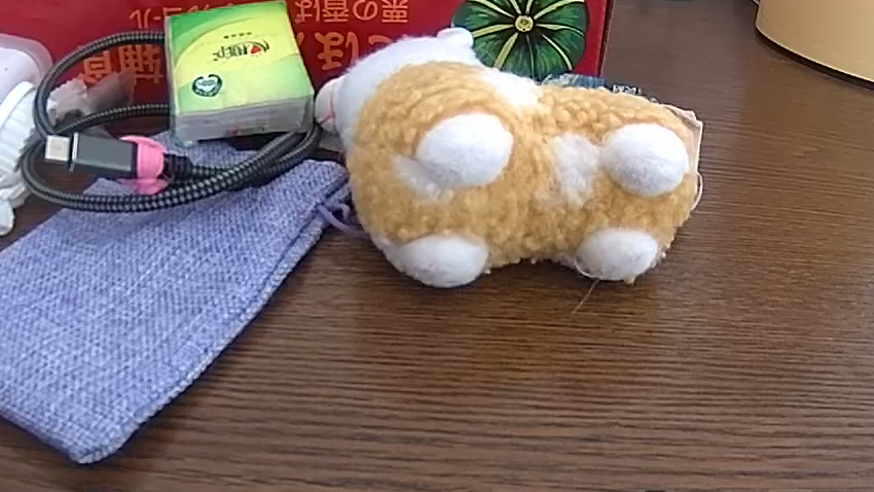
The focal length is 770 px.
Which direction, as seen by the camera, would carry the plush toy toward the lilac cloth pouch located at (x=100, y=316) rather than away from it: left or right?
Left
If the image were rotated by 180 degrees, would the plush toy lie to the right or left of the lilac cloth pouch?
Left
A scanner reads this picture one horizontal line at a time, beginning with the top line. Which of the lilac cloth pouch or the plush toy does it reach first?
The plush toy
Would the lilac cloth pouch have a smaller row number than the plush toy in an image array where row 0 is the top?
No
